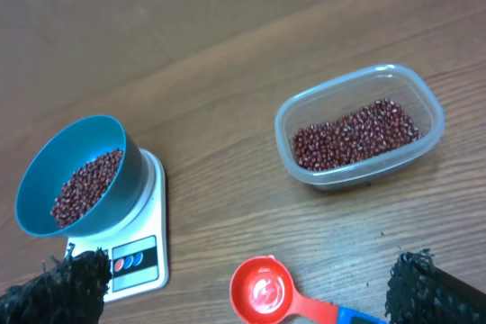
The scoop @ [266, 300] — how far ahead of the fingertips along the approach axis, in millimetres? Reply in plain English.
Depth-wise, along the approach, the scoop @ [266, 300] lies in front of the fingers by 142 millimetres.
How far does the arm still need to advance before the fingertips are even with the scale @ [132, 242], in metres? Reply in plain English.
Along the gripper's pointing direction, the scale @ [132, 242] lies ahead of the fingertips by 0.226 metres.
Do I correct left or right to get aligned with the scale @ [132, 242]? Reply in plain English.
To center on the scale @ [132, 242], the arm must translate left.
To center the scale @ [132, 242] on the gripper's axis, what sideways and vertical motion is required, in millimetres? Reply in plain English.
In gripper coordinates, pointing the fingers straight at the scale @ [132, 242] calls for a shift of 158 millimetres left and 182 millimetres down.
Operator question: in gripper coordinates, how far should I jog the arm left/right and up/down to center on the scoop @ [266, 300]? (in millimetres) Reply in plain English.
To line the gripper up with the scoop @ [266, 300] in its own frame, it should move 13 millimetres right and 185 millimetres down.
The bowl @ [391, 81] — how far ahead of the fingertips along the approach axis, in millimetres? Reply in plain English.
The axial distance from the jaws to the bowl @ [391, 81] is 263 millimetres.
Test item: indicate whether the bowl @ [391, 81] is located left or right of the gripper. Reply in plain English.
Relative to my fingers, the bowl @ [391, 81] is on my right.
